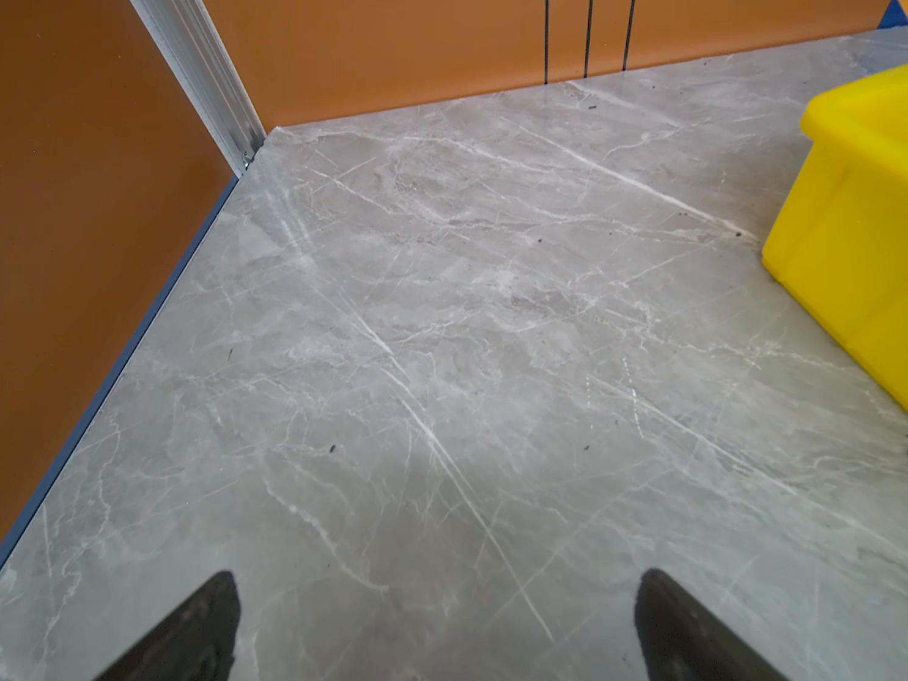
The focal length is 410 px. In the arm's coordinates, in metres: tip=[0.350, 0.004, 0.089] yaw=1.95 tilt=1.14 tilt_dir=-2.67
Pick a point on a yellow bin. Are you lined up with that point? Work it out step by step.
Yellow bin: pixel (904, 240)
Going straight down, the gripper lands at: (476, 638)
Error right in the image ≈ 0.166 m
Error up in the image ≈ 0.103 m
Image right, in the arm's axes = (cos(yaw), sin(yaw)) = (cos(1.95), sin(1.95)) = (-0.370, 0.929)
Image up, in the arm's axes = (-sin(yaw), cos(yaw)) = (-0.929, -0.370)
Move = error right * image right + error up * image up = 0.166 * (-0.370, 0.929) + 0.103 * (-0.929, -0.370) = (-0.157, 0.116) m
Target = tip + move = (0.350, 0.004) + (-0.157, 0.116) = (0.193, 0.120) m
Length of the move = sqrt((-0.157)^2 + 0.116^2) = 0.195 m
Lined up (within 0.02 m)? 0.195 >= 0.02, so no
